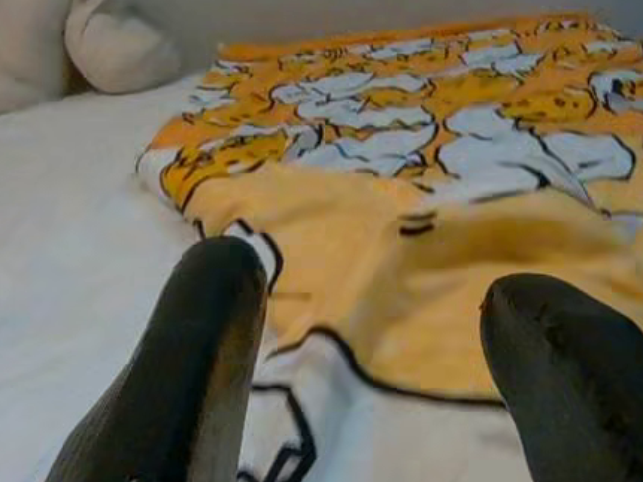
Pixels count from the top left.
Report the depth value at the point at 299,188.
From where the picture was taken, the point at 299,188 is about 517 mm away.
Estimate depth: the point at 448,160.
The depth of the point at 448,160 is 605 mm.
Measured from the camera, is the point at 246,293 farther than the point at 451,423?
No.
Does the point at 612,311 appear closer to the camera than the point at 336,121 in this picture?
Yes.
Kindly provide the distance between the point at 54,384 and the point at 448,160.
Straight-line distance, the point at 54,384 to the point at 448,160: 405 mm.
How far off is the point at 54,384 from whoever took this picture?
The camera sees the point at 54,384 at a depth of 385 mm.
